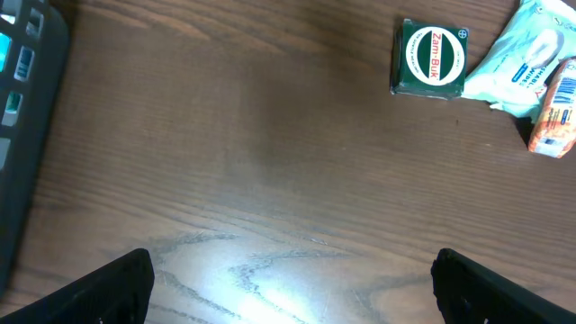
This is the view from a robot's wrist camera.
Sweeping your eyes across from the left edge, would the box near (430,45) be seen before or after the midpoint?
after
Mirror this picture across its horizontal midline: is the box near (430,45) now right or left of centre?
right
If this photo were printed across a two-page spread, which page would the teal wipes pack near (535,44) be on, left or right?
right
